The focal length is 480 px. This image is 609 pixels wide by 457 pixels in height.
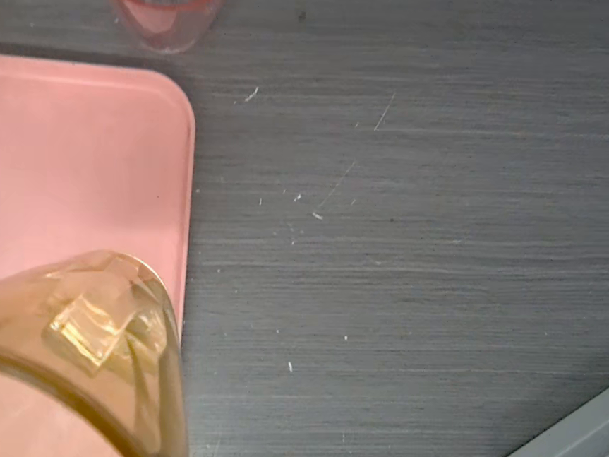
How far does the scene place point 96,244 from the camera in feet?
0.956

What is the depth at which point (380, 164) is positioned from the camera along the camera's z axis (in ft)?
1.137

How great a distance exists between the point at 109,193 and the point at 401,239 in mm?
202

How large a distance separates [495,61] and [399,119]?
7.9 centimetres

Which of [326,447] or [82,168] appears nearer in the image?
[82,168]

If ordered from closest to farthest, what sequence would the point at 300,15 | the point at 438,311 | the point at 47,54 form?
1. the point at 47,54
2. the point at 300,15
3. the point at 438,311

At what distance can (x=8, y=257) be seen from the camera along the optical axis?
276 mm

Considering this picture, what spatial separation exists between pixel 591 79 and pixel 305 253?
0.234 metres

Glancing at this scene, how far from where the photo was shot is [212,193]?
0.315m

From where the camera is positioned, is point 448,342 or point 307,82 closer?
point 307,82

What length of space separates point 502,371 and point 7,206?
356 mm

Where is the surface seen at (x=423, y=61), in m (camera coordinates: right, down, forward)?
(0.077, -0.108, 0.355)

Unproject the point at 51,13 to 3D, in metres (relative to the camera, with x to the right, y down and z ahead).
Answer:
(-0.168, -0.135, 0.287)

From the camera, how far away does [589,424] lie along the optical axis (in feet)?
1.195

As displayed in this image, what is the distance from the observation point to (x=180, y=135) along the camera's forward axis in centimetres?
30.6

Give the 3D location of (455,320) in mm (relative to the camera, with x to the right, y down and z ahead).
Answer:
(99, 60, 360)

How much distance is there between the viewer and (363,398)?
0.342 meters

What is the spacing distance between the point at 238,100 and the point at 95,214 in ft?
0.395

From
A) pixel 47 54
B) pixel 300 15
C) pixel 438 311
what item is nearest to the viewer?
pixel 47 54

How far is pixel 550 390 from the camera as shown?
378mm

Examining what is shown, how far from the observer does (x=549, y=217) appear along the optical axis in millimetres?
379

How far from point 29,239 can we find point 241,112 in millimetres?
163

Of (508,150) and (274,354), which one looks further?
(508,150)
